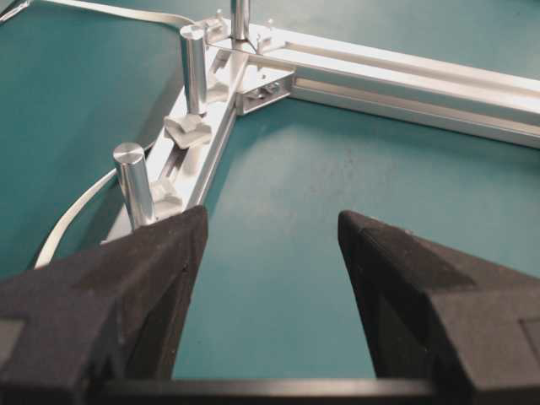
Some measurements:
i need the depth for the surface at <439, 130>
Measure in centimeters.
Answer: about 33.9 cm
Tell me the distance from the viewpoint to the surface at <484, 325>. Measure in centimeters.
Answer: about 8.2 cm
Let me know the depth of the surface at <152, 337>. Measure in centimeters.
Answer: about 12.6 cm
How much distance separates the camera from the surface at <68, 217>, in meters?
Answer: about 0.278 m
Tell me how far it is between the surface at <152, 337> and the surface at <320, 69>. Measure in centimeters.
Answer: about 23.3 cm
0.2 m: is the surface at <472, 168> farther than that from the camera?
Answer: yes
